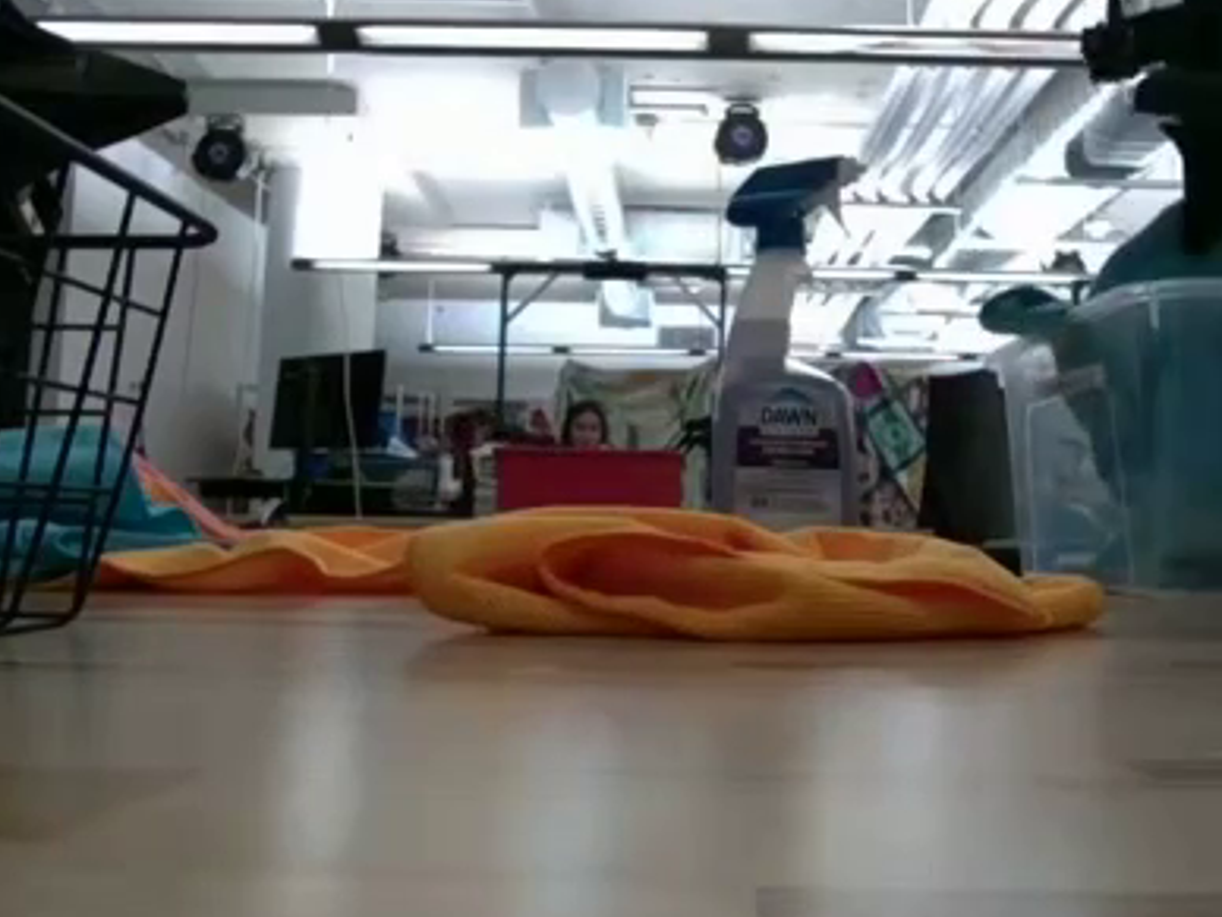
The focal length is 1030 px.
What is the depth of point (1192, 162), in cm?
56.5
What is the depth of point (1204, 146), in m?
0.56
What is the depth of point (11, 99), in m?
0.38
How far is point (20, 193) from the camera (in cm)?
40.8
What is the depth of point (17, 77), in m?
0.38
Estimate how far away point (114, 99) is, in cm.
39.3
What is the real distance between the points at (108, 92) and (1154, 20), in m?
0.51
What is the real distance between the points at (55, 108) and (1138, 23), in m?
0.51
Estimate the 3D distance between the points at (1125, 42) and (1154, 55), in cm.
2.1
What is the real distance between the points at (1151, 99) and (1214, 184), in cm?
9.3
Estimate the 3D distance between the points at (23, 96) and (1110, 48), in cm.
51.3
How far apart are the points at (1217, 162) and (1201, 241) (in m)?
0.04
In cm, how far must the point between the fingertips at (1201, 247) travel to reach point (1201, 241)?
0.7
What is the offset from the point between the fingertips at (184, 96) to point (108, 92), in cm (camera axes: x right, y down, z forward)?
-1.9, 0.5, -2.0
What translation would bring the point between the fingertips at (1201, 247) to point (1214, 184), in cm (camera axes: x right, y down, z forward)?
-0.6, -3.0, -2.5
